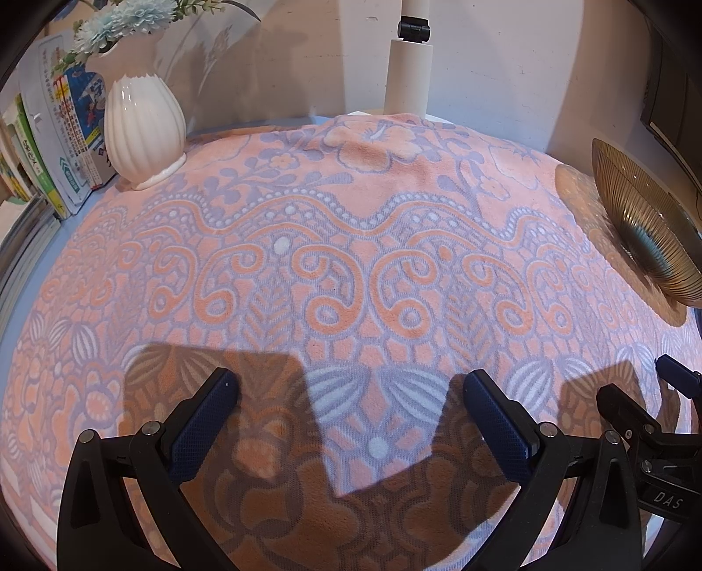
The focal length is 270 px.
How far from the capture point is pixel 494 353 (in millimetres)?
113

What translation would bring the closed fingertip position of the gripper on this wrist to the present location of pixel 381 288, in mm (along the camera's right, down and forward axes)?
(17, -37, 4)

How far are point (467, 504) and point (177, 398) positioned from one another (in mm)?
132

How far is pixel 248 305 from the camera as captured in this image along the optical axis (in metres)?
0.13

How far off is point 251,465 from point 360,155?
0.22 metres

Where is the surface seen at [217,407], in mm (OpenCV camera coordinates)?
(-49, 43, 85)

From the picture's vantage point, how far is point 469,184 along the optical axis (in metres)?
0.19

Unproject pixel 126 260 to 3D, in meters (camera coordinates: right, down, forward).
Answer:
(-0.159, -0.023, 0.144)

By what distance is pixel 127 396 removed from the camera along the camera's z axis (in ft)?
0.31

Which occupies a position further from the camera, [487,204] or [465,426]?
[487,204]

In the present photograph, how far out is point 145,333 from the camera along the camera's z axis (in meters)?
0.12

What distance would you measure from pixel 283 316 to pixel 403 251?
76 millimetres

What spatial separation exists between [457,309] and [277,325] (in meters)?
0.09

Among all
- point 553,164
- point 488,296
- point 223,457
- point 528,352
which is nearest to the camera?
point 223,457

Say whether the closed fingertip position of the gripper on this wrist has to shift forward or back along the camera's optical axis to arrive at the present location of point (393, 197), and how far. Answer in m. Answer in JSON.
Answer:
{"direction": "forward", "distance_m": 0.048}

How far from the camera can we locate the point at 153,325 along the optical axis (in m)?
0.12

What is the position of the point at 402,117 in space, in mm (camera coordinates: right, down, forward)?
(57, -185, 239)

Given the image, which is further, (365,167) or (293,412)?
(365,167)

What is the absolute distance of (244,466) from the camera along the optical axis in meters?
0.08

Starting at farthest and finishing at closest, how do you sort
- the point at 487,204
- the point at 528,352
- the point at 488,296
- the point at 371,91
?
the point at 371,91
the point at 487,204
the point at 488,296
the point at 528,352

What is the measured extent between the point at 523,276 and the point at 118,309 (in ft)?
0.83

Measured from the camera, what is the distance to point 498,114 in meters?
0.28

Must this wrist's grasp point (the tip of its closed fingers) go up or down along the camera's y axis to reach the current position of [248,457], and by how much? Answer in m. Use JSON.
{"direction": "down", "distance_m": 0.030}

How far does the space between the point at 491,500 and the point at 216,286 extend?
0.17 meters

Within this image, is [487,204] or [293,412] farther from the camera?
[487,204]

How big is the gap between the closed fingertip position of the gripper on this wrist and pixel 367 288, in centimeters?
3.9

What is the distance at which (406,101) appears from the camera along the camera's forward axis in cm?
23.1
